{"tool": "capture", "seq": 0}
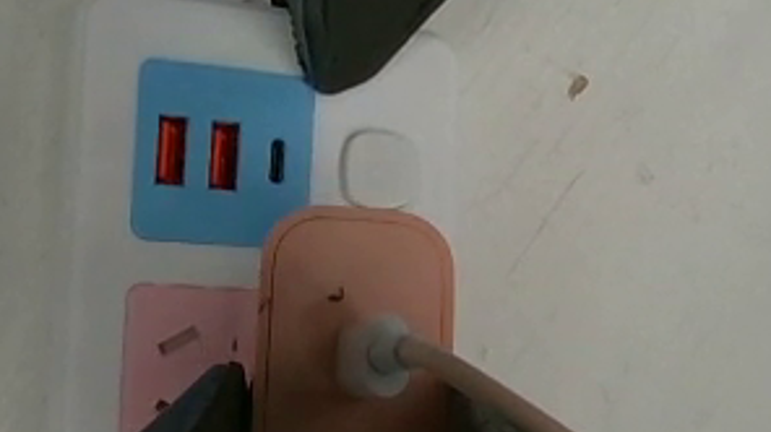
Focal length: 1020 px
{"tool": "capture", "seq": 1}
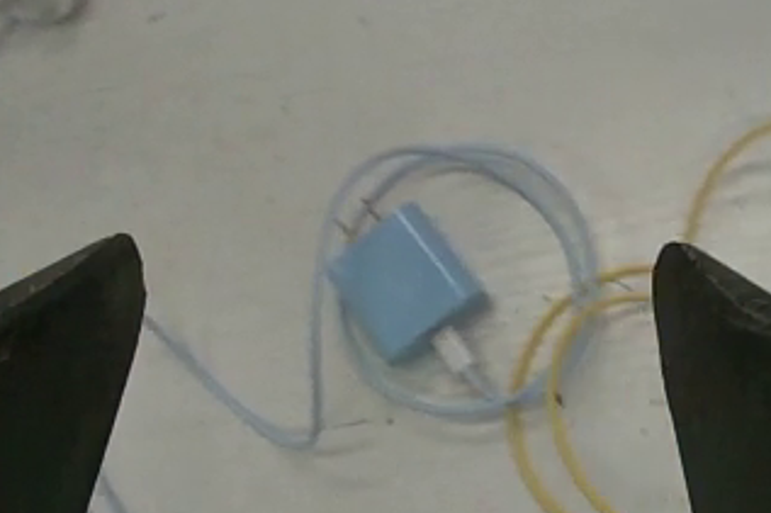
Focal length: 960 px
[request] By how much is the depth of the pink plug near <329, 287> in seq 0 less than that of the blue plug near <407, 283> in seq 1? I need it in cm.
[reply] 19.5 cm
